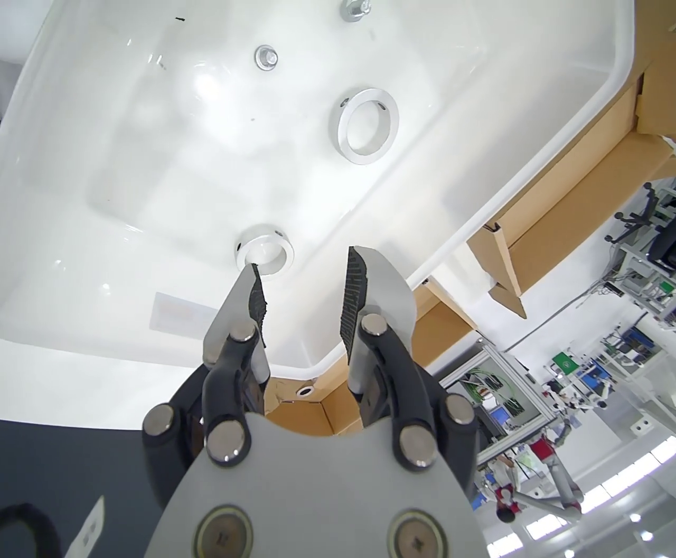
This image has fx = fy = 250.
Prompt: is the spot at (266,249) further away than 0.09 metres from cam
Response: Yes.

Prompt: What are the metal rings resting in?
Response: They are resting in a white plastic bin.

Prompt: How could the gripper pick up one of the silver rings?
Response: Close the jaws on opposite sides of its outer rim and then lift it straight up.

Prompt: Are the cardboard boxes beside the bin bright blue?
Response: No, the cardboard boxes are brown.

